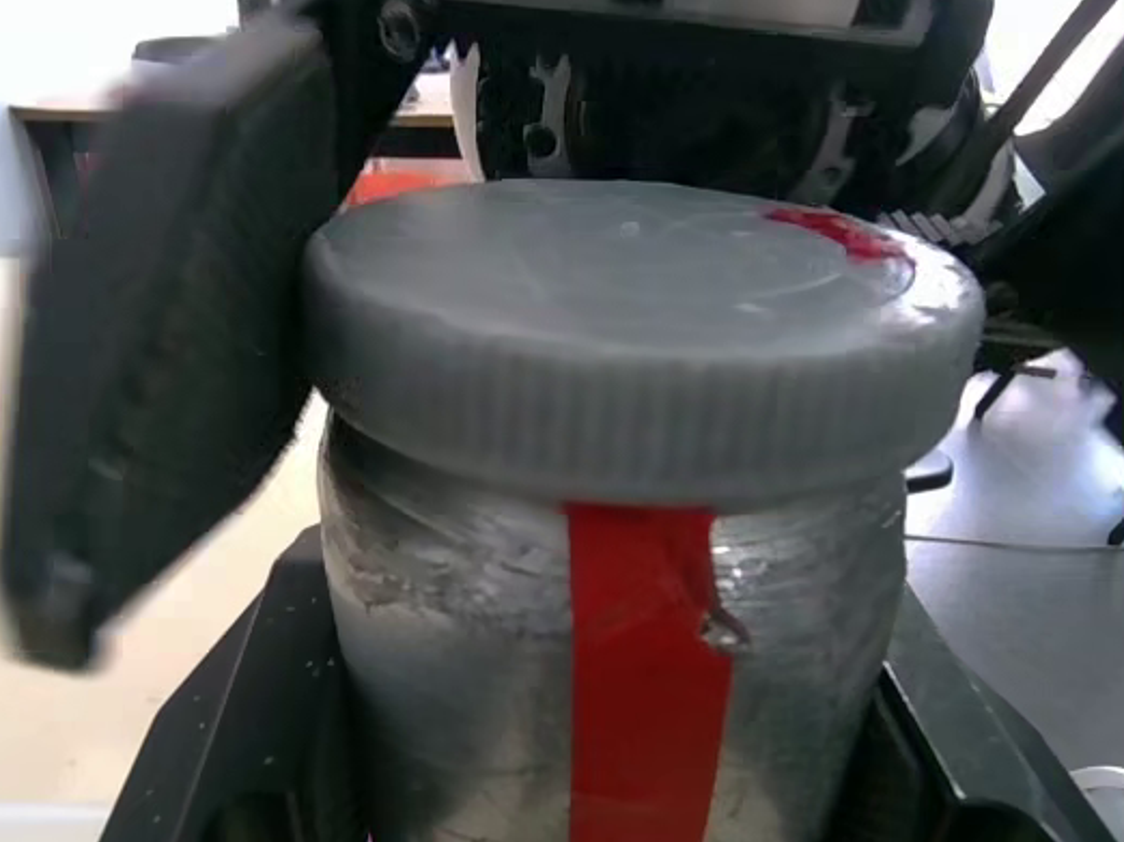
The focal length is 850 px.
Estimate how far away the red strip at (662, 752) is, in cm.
5.9
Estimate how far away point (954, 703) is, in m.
0.064
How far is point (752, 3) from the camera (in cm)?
8.2
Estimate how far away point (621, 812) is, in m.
0.061
